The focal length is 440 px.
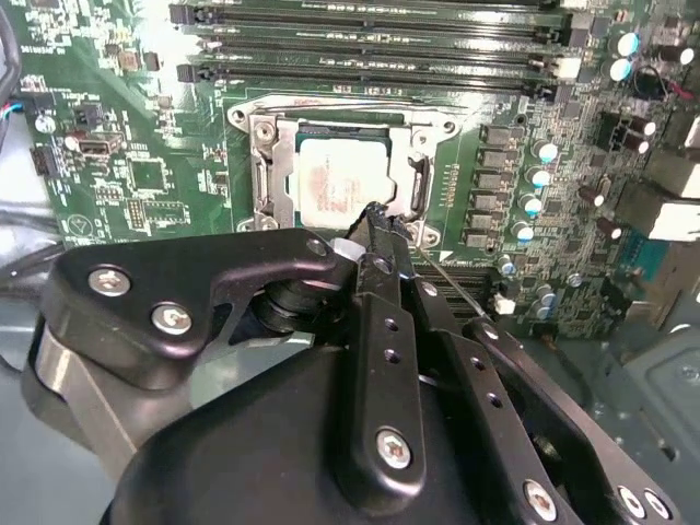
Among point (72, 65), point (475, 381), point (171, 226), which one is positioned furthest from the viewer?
point (171, 226)

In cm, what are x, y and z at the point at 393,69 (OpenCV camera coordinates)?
(1.9, -8.0, 18.2)

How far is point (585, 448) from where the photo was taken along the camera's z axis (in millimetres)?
87

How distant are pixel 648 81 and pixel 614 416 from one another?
150mm

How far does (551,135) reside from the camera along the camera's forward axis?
196 millimetres

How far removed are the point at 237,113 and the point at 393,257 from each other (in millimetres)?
108

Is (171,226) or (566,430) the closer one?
(566,430)

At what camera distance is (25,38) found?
0.18 metres

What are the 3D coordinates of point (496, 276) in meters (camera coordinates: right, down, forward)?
(0.077, 0.008, 0.225)

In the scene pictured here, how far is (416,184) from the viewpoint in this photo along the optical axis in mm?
201

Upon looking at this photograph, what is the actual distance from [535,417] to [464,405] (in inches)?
1.12

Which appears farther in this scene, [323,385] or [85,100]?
[85,100]

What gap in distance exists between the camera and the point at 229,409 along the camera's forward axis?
2.53 inches

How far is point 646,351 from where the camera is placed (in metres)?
0.20

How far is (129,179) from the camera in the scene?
8.15 inches

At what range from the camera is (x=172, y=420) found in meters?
0.07

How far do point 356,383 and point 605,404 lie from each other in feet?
0.63

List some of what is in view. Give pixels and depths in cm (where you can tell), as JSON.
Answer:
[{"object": "thin wire lever", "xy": [461, 290]}, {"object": "cpu", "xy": [330, 178], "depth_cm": 19.7}]
